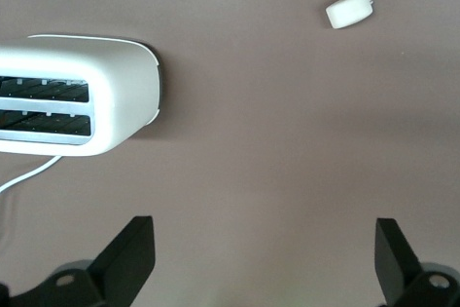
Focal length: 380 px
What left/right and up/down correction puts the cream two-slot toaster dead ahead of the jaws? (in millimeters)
left 267; up 36
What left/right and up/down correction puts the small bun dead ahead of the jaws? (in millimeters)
right 97; up 150
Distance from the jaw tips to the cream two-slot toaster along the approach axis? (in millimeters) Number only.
308
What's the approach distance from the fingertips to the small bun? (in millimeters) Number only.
385
